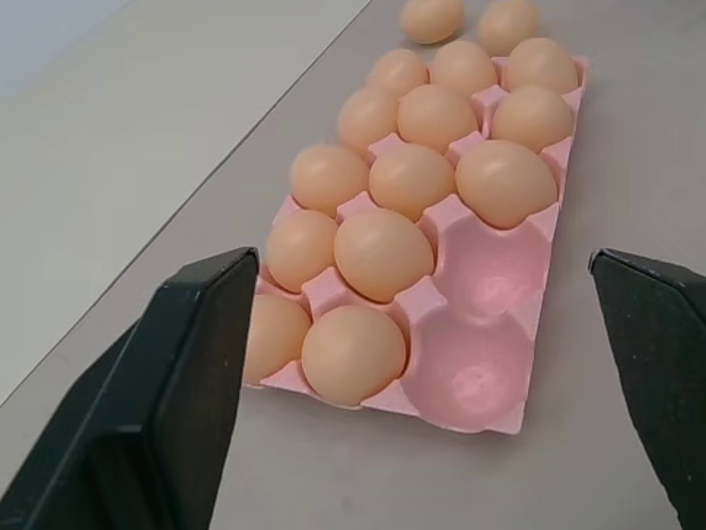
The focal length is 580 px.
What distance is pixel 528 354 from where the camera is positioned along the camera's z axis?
207 mm

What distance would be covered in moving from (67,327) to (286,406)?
0.531ft

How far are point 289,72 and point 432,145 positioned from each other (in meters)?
0.21

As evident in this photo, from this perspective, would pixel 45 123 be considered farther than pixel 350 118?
Yes

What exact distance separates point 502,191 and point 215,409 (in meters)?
0.19

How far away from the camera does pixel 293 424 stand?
24.8 centimetres

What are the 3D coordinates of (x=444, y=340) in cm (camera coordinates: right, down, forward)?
(3.6, 3.0, 22.9)

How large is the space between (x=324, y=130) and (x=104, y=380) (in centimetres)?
33.5

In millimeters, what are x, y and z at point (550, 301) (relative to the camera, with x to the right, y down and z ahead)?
(85, 16, 247)

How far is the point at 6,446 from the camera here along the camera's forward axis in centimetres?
29.3

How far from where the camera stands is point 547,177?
0.25 m

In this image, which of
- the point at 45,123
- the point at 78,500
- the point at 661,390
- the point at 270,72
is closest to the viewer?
the point at 78,500

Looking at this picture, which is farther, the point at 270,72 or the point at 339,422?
the point at 270,72

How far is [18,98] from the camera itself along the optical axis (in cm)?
62.2

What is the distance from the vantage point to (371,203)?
271mm

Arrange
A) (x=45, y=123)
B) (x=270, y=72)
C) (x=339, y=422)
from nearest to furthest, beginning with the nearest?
1. (x=339, y=422)
2. (x=270, y=72)
3. (x=45, y=123)

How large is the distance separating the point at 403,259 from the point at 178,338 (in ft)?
0.57

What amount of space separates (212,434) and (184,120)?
424 mm

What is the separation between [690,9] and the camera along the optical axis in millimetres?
347

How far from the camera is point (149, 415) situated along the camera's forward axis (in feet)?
0.20

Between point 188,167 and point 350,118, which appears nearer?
point 350,118

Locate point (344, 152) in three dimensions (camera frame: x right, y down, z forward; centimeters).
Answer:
(-0.4, -5.8, 29.3)

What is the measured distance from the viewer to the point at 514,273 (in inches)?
9.74
